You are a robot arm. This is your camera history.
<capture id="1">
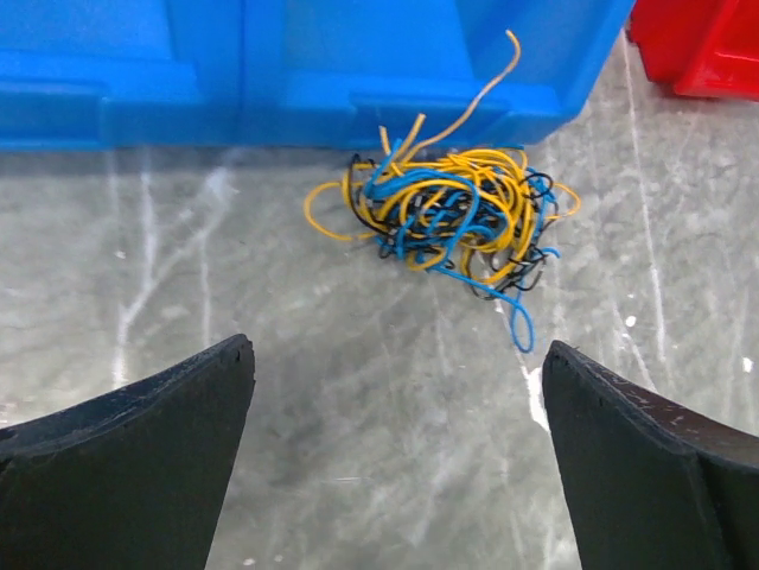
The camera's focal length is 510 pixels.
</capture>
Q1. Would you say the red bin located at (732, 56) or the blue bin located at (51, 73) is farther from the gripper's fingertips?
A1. the red bin

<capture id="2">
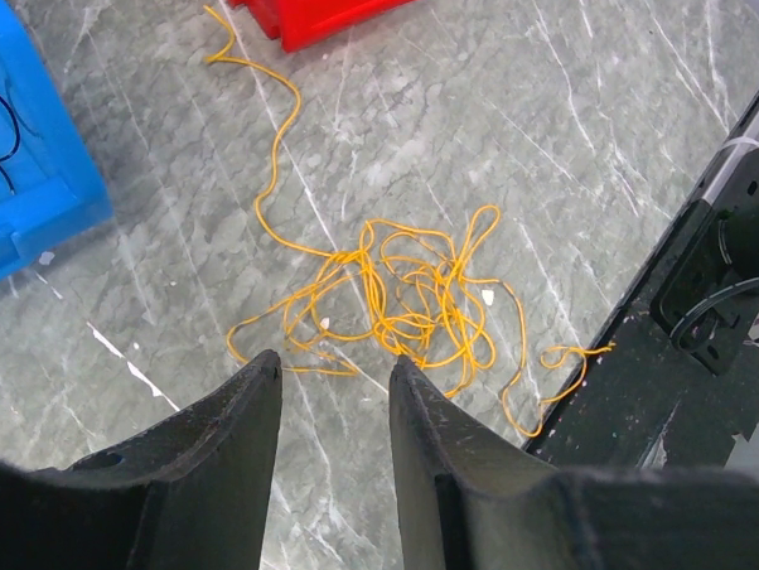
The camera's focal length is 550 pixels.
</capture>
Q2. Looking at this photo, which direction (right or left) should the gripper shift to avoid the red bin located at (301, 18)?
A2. right

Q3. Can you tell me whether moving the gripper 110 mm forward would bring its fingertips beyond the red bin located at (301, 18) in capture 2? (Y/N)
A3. N

